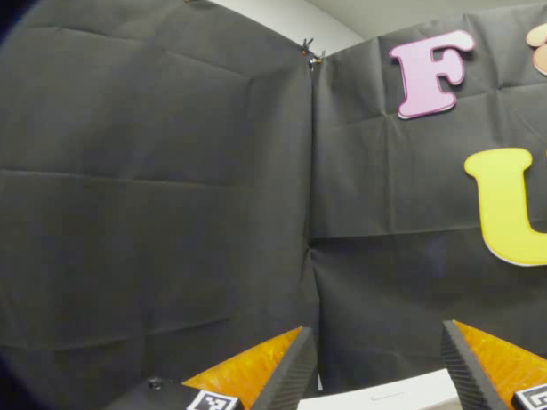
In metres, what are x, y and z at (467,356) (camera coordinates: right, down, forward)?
(0.073, 0.074, 0.081)

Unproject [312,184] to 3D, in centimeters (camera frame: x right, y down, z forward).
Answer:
(13.5, -8.0, 97.7)

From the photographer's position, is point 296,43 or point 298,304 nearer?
point 298,304

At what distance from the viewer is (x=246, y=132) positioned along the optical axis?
0.863 meters

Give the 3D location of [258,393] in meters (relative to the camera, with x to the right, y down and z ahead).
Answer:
(-0.013, 0.078, 0.085)

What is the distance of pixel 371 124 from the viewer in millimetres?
841

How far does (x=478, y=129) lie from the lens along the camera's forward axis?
56.5 centimetres

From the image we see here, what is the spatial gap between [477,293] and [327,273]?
17.99 inches

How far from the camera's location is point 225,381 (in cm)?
9.3

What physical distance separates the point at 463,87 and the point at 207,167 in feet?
2.516

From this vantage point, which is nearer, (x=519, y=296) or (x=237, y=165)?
(x=519, y=296)

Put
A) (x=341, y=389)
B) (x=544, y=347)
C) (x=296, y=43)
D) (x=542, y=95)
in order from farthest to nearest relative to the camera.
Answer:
(x=296, y=43) > (x=341, y=389) > (x=542, y=95) > (x=544, y=347)

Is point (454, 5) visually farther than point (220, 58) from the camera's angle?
Yes

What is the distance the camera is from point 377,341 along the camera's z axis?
685 mm

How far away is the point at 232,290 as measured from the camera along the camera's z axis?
0.738m

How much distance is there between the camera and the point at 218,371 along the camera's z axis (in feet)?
0.335

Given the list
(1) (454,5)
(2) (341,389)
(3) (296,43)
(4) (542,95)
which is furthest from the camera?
(1) (454,5)

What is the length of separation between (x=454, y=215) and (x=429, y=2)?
249.5 cm

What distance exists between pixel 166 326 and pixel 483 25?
135.5cm

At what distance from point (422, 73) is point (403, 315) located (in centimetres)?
84.0

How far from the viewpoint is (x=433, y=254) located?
61.3cm

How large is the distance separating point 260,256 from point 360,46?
3.196ft

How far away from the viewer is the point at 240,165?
2.729 ft
